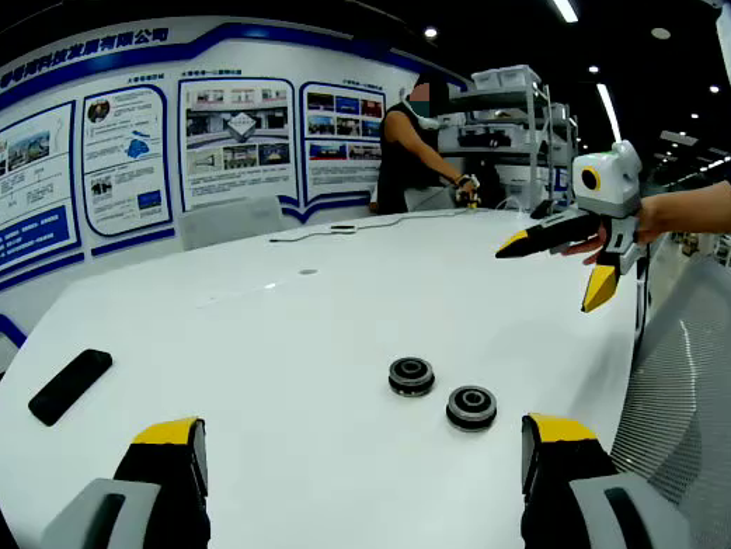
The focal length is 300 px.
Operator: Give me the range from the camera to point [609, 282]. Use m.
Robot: 0.218
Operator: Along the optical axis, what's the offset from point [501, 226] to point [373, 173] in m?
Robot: 1.697
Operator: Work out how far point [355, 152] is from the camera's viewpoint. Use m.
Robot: 2.620
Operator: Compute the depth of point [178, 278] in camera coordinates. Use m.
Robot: 0.640
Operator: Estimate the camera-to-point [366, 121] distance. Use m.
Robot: 2.597
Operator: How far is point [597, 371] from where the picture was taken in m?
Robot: 0.251
